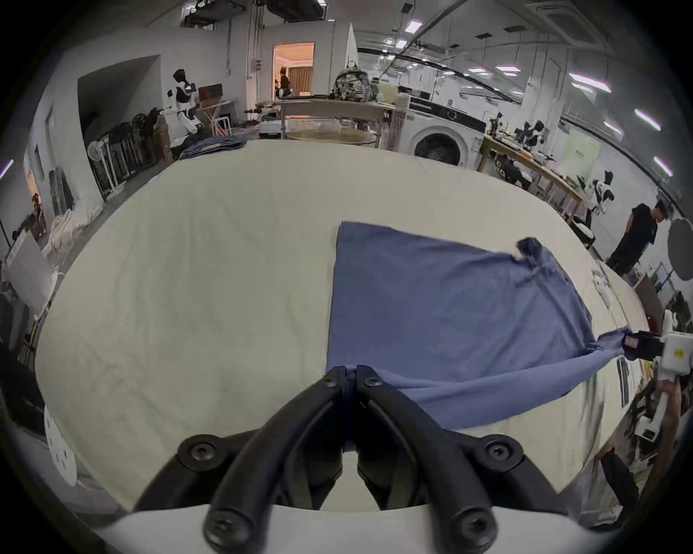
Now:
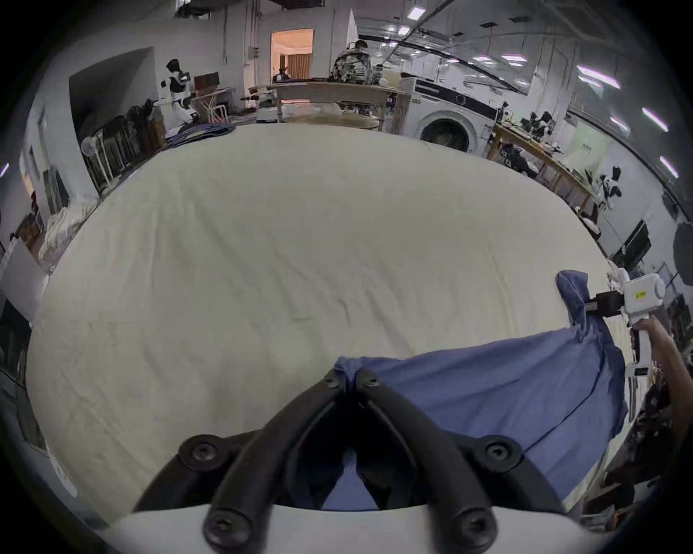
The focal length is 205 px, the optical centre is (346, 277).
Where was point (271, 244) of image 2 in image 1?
[289, 241]
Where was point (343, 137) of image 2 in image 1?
[343, 155]
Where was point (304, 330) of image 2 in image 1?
[316, 300]
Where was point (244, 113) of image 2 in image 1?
[247, 125]
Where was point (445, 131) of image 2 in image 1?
[437, 145]
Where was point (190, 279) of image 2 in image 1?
[224, 265]
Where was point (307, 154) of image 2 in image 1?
[313, 170]
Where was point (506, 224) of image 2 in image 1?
[484, 227]
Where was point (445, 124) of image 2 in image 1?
[438, 139]
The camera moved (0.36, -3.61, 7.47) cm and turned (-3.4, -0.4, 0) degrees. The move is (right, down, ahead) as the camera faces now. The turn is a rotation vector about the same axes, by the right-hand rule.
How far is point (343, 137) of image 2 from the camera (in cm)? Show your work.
In image 1: (343, 155)
Lens distortion: too large to triangulate
Depth ≈ 54.8 cm
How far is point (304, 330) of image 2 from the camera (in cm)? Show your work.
In image 1: (316, 300)
Lens distortion: small
Corrected for the turn = (316, 300) rotated by (3.4, 0.4, 0) degrees = (318, 288)
Parallax in y = 288 - 330 = -42 px
Pixels from centre = 288 - 277 = 11 px
Depth = (focal length × move down - pixels from centre × move ahead) / parallax = (205 × (-3.61) - 11 × 7.47) / (-42) = (-740.05 - 82.17) / (-42) = -822.22 / (-42) = 19.6 cm
